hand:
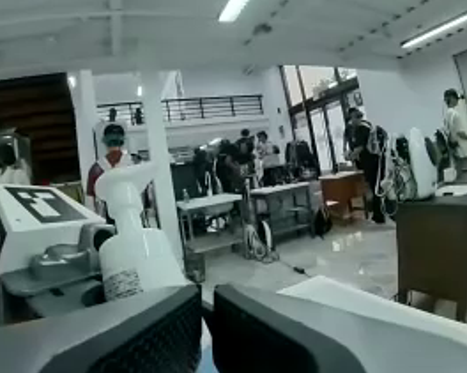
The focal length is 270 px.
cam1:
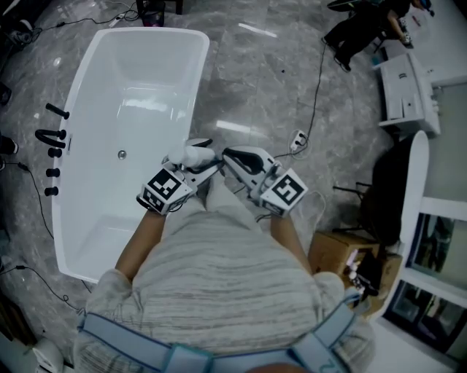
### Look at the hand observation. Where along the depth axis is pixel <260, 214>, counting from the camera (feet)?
11.5 feet

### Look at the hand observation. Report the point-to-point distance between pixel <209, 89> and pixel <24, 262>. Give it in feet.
16.4 feet

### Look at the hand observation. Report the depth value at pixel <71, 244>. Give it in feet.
0.6 feet

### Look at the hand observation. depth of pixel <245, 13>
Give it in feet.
9.0 feet

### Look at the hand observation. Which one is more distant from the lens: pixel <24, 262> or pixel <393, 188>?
Pixel <393, 188>

